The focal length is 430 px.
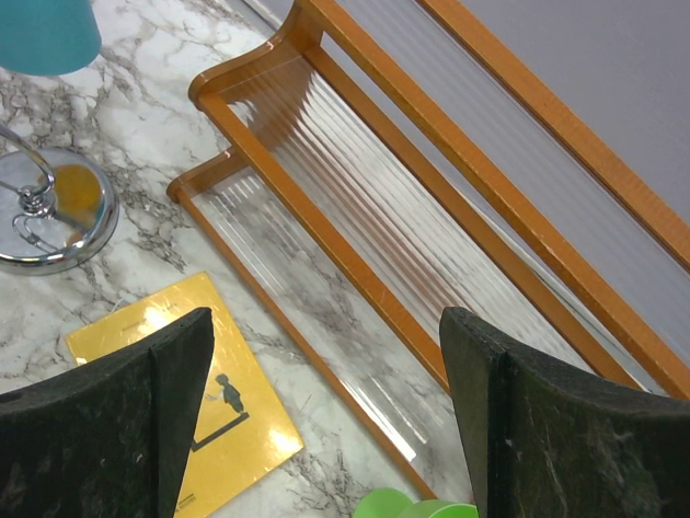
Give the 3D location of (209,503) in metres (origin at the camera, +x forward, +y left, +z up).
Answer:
(0.393, 0.125, -0.225)

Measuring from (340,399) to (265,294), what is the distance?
0.141m

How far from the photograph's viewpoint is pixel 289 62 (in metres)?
0.434

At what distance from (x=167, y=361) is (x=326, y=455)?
38.3 centimetres

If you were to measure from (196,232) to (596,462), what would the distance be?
49.2cm

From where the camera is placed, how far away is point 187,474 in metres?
0.396

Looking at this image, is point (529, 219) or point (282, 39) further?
point (282, 39)

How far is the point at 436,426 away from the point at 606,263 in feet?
0.911

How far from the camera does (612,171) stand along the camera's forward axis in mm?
280

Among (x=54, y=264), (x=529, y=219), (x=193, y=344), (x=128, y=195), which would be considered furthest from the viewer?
(x=128, y=195)

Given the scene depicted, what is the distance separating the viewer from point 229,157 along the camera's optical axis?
0.505 m

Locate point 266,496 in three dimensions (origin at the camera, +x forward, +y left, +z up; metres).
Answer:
(0.417, 0.077, -0.232)

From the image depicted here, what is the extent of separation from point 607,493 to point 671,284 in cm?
27.6

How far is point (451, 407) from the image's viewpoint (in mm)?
496

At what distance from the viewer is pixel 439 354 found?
0.347 m

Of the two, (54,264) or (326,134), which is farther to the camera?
(326,134)

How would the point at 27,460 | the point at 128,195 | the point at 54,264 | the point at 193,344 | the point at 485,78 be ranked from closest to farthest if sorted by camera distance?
the point at 27,460, the point at 193,344, the point at 485,78, the point at 54,264, the point at 128,195

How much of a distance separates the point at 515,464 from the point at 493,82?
283mm

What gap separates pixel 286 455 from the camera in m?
0.424

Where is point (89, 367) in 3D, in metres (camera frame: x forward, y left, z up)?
(0.093, 0.056, -0.024)

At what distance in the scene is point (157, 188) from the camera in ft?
1.678

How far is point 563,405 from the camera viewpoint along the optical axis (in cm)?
6.9

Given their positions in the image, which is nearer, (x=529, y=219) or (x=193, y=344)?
(x=193, y=344)
